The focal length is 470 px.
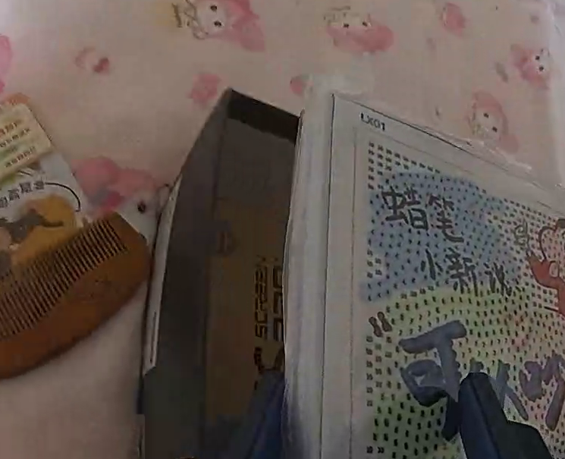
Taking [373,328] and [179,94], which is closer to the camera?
[373,328]

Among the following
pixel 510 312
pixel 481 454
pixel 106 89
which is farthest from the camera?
pixel 106 89

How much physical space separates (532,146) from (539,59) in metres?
0.17

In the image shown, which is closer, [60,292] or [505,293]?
[505,293]

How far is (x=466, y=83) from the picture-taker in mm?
480

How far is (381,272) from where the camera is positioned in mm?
118

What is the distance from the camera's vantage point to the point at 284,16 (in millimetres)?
384

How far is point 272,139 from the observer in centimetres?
21.4

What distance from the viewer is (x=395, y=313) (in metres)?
0.11

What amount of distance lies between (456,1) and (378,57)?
261 millimetres

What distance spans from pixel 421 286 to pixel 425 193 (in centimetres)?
3.1

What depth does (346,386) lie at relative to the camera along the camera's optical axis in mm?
103

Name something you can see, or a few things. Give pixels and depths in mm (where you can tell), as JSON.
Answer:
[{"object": "wooden comb", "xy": [49, 295], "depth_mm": 210}, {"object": "black box", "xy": [193, 257]}, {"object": "plastic-wrapped cartoon bead-art kit", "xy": [495, 328], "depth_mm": 126}]

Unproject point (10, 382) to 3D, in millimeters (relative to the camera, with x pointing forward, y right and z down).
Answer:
(184, -131, 67)

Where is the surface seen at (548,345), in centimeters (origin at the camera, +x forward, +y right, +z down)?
(13.3, 8.7, 3.8)

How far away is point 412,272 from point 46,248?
0.18m

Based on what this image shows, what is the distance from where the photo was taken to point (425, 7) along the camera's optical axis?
1.701 ft

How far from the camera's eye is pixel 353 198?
124 millimetres
